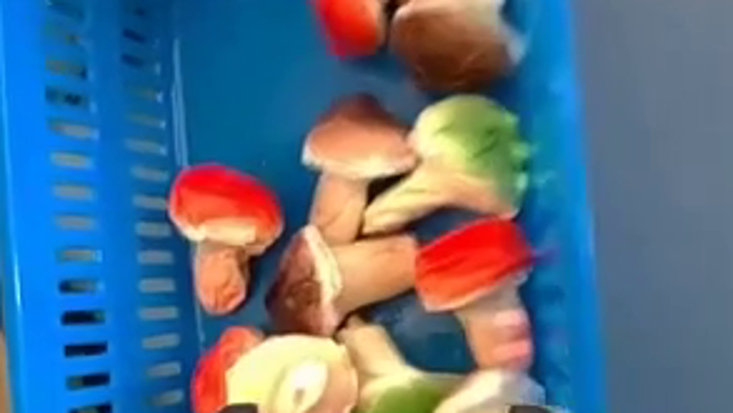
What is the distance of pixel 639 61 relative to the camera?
18.3 cm

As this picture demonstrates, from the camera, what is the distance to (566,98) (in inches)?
5.33

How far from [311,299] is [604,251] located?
0.07m

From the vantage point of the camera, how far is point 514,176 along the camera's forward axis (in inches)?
6.91

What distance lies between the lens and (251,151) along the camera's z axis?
0.21 m

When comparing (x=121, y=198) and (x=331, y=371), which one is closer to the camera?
(x=331, y=371)

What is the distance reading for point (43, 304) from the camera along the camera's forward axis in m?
0.17

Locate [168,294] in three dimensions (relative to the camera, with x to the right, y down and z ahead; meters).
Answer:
(-0.051, 0.022, 0.203)

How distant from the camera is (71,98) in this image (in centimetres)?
18.6

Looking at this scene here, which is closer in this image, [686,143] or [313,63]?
[686,143]

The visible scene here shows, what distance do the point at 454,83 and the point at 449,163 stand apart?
2.0cm

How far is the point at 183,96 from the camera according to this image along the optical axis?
21.9cm

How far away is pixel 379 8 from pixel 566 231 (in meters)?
0.08

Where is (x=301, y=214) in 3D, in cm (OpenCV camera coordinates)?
(-1.7, 0.2, 20.3)

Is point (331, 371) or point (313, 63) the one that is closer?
point (331, 371)

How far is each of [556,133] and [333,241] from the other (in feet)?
0.22

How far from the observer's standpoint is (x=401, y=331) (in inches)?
7.46

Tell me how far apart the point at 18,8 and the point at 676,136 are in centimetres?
14.3

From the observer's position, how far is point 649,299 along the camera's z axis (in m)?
0.18

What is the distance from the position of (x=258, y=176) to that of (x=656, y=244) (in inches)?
3.79

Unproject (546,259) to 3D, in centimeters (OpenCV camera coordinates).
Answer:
(3.3, 1.0, 15.4)
